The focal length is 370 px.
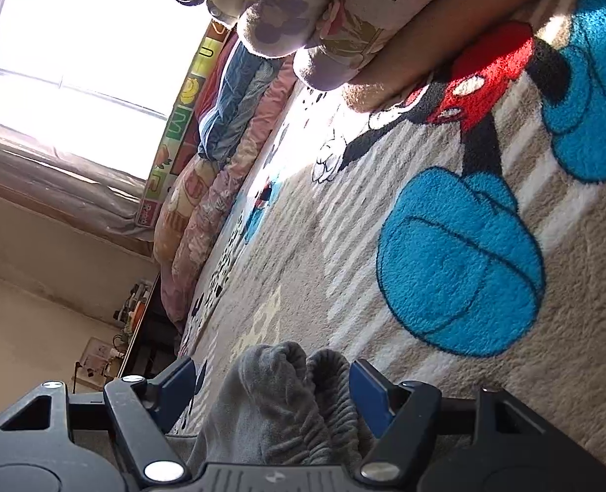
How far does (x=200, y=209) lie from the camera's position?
135.0cm

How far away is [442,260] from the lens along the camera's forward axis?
15.0 centimetres

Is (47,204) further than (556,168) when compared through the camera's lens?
Yes

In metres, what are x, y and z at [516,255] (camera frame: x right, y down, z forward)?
(0.072, 0.002, 0.110)

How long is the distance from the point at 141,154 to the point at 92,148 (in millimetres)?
269

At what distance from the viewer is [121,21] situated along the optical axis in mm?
1279

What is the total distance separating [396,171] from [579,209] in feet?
0.464

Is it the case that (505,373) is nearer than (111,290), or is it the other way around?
(505,373)

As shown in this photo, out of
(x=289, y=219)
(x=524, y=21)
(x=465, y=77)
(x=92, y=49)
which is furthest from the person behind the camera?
(x=92, y=49)

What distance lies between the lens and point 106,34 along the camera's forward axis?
1.303 metres

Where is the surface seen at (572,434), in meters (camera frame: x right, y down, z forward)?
(0.069, 0.044, 0.065)

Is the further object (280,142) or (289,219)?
(280,142)

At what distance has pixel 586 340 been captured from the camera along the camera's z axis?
73mm

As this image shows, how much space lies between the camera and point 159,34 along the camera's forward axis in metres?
1.343

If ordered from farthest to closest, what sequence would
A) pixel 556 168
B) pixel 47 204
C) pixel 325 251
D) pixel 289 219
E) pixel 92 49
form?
pixel 47 204 → pixel 92 49 → pixel 289 219 → pixel 325 251 → pixel 556 168

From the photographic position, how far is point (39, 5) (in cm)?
115.2

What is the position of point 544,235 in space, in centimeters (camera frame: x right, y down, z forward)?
(7.8, -0.5, 10.1)

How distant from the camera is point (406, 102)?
0.250 metres

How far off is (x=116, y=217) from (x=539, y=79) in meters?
1.883

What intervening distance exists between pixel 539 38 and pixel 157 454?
0.684 feet

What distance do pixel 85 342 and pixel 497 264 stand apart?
2.461 meters

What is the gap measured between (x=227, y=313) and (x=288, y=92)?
740 mm

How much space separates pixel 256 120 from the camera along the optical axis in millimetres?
1115
